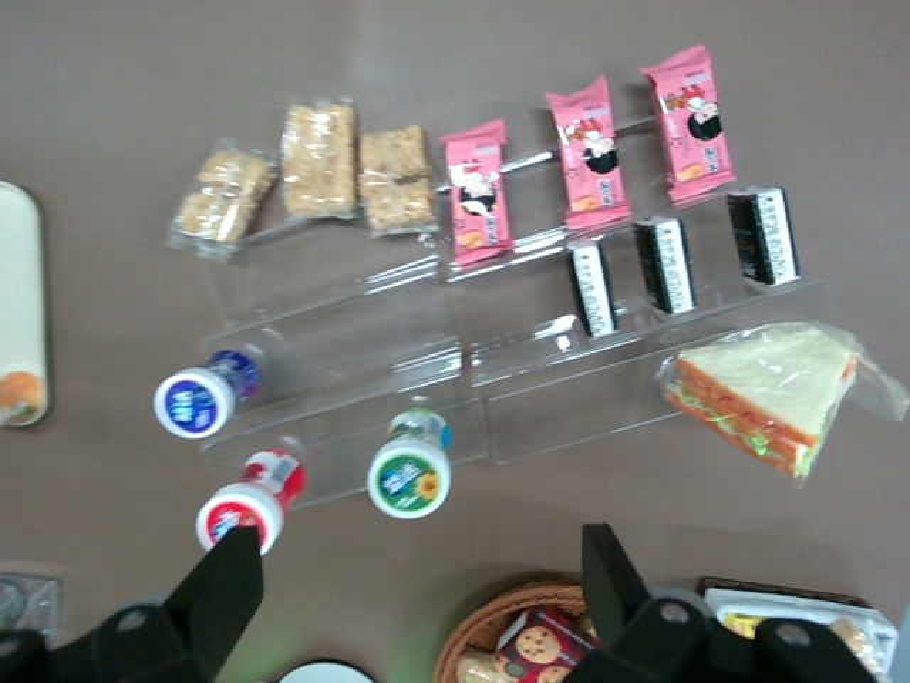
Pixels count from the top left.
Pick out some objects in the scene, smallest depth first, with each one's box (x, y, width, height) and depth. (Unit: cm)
- wrapped sandwich: [658, 322, 249, 156], 36.5 cm
- pink snack packet: [643, 46, 92, 156], 47.0 cm
- pink snack packet: [546, 75, 85, 154], 47.8 cm
- pink snack packet: [441, 120, 72, 146], 48.5 cm
- wrapped cracker bar: [360, 125, 78, 110], 51.1 cm
- wrapped cracker bar: [282, 104, 75, 115], 52.1 cm
- wrapped cracker bar: [172, 142, 104, 100], 52.7 cm
- clear plastic container: [441, 118, 291, 164], 56.1 cm
- clear plastic container: [200, 223, 238, 103], 57.8 cm
- clear acrylic display stand: [200, 120, 630, 387], 58.7 cm
- clear plastic container: [202, 262, 257, 144], 59.2 cm
- white plate: [0, 182, 50, 243], 59.5 cm
- clear plastic container: [471, 280, 361, 184], 59.8 cm
- brown wicker basket: [434, 581, 152, 102], 62.1 cm

